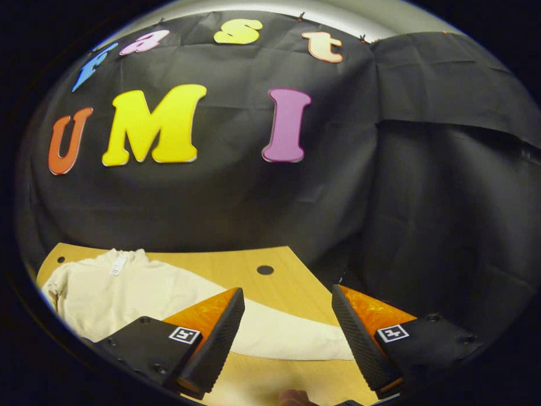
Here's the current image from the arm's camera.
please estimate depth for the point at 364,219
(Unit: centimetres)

80.3 cm.

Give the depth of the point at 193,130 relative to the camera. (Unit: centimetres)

56.8 cm.

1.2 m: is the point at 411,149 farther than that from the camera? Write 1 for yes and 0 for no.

0

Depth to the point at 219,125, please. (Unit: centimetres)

59.0 cm.

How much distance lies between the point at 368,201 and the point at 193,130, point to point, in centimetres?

82.3 cm.

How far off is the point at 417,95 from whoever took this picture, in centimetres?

48.6 cm.

